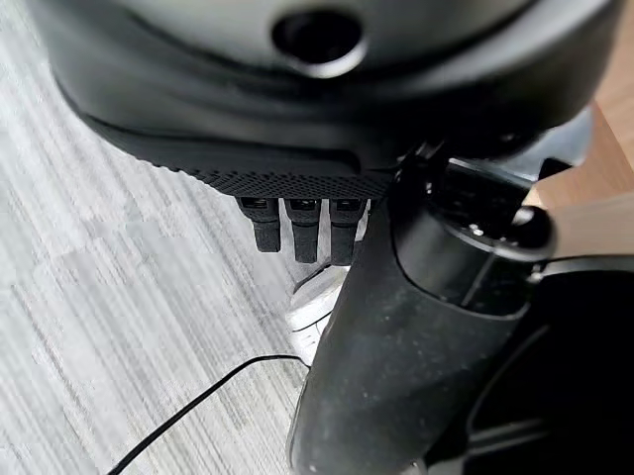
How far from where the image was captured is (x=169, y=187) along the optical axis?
57.0 centimetres

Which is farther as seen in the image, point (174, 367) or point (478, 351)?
point (174, 367)

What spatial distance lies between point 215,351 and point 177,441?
0.578 ft

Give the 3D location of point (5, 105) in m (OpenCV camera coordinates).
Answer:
(-0.598, -0.263, 0.539)

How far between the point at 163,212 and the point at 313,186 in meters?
0.582

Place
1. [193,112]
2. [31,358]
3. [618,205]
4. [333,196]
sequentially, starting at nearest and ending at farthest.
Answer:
[193,112], [333,196], [618,205], [31,358]

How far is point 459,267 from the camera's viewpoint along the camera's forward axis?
0.201 ft

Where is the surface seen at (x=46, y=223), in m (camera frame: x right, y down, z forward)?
(-0.516, -0.046, 0.544)

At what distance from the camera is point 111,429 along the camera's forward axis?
0.546m

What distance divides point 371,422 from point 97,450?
70.0 cm

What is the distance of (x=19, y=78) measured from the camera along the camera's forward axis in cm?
54.2

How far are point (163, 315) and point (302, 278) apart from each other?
0.266 meters

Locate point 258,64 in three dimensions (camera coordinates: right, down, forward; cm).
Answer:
(-1.1, -2.8, 4.6)

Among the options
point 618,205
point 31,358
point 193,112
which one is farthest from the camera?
point 31,358

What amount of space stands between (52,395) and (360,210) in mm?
719

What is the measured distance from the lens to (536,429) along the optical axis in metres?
0.084

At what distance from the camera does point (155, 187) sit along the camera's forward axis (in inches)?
22.31

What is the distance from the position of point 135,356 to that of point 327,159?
0.649 metres

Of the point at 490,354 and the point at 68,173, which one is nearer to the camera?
the point at 490,354

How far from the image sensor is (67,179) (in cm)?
54.9

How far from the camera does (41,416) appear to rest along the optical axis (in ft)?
1.748

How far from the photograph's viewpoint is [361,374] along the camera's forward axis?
0.084 meters

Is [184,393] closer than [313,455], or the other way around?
[313,455]
